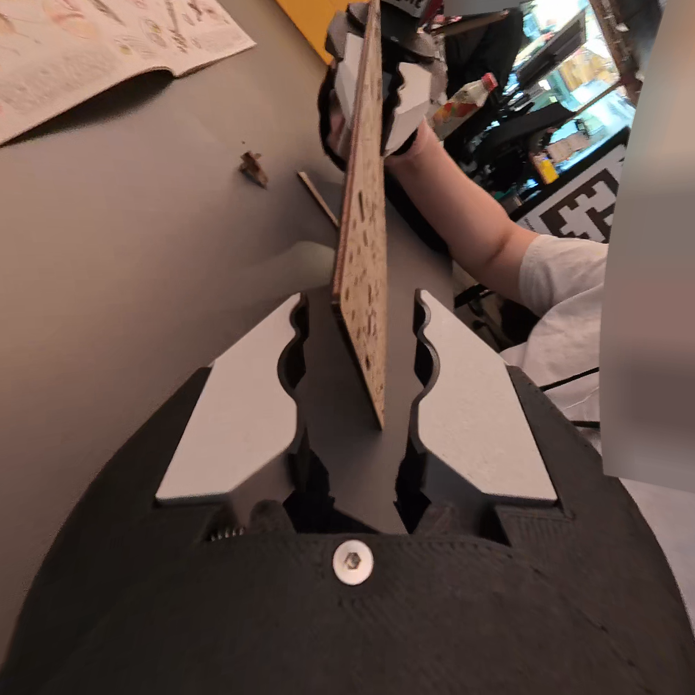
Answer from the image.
Figure out the depth difference between the thin stick near (318, 199) and the closer open instruction booklet near (67, 28)
[A] 6.0 centimeters
[B] 4.1 centimeters
[C] 12.9 centimeters
[D] 8.8 centimeters

C

Camera-wise, the grey table near (111, 270) or the spot at (326, 260), which is closer?
[A] the grey table near (111, 270)
[B] the spot at (326, 260)

A

need distance the grey table near (111, 270) to the open instruction booklet near (67, 28)
[A] 6.2 centimeters
[B] 29.1 centimeters
[C] 2.9 centimeters
[D] 13.4 centimeters

D

Between the spot at (190, 43) and the spot at (547, 435), what's closest to the camera?
[A] the spot at (190, 43)
[B] the spot at (547, 435)

B

